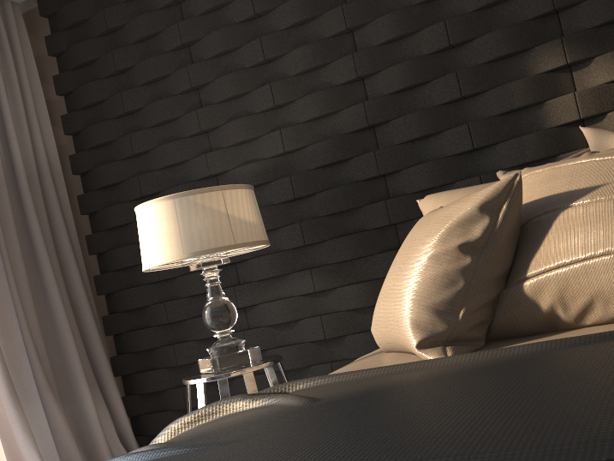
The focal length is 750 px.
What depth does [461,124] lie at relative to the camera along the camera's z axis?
281 cm

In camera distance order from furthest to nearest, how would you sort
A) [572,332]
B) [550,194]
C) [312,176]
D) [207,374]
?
1. [312,176]
2. [207,374]
3. [550,194]
4. [572,332]

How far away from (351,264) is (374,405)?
1867mm

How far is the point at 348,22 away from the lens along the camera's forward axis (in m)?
2.99

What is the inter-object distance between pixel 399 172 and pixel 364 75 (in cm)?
41

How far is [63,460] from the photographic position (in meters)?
3.33

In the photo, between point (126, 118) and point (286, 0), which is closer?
point (286, 0)

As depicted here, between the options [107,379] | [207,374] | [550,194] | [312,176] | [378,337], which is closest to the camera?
[550,194]

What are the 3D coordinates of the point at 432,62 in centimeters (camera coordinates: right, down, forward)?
(48, -64, 284)

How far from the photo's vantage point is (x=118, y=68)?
11.8ft

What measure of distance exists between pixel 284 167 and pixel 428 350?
5.64 feet

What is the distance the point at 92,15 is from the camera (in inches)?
146

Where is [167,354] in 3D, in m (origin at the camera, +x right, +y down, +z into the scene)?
(-0.64, 0.57, 3.56)

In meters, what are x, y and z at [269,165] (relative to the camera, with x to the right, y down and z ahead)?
(-0.16, -0.27, 3.24)

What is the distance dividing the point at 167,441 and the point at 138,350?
2187mm

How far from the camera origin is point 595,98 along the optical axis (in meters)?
2.53

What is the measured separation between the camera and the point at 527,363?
1.24m

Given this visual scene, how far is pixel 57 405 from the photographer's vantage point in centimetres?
334

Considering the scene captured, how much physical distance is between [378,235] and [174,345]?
45.4 inches

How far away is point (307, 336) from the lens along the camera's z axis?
3182 mm

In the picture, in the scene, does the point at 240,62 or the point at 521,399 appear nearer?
the point at 521,399

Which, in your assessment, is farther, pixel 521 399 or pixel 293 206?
pixel 293 206

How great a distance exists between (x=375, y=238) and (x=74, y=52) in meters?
1.79
